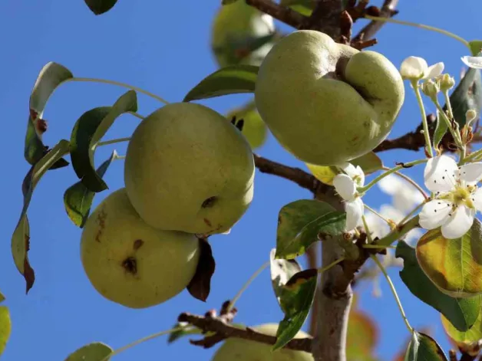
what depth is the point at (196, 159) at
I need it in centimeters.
about 53.4 cm
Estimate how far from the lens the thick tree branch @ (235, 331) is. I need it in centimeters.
about 63.0 cm
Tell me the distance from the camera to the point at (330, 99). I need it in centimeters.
about 50.5 cm
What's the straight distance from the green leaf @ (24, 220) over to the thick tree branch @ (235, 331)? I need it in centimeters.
about 13.9 cm
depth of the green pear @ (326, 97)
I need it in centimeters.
about 50.5 cm
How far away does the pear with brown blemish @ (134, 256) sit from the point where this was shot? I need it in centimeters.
about 56.4 cm
